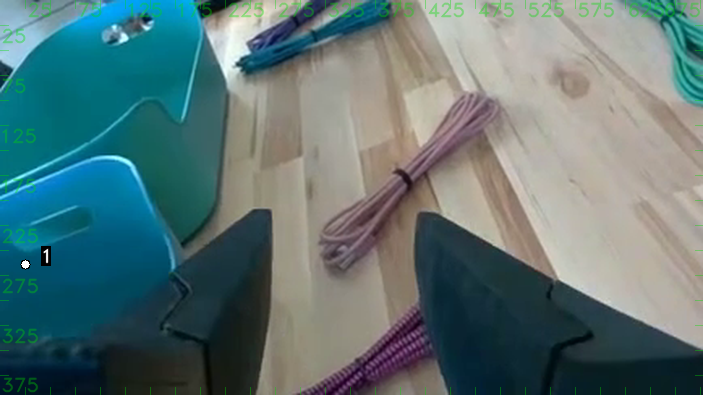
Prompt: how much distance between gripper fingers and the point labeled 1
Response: I estimate 30.9 centimeters.

